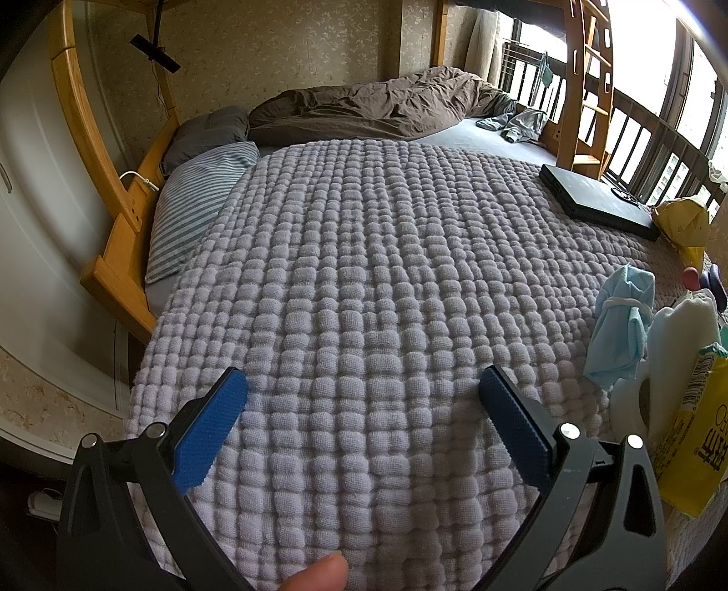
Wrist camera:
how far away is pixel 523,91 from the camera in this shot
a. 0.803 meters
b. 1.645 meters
b.
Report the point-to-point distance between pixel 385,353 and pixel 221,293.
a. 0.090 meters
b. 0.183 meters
a.
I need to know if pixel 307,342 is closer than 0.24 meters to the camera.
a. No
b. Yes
b.
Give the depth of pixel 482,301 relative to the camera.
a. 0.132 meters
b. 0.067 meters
a.
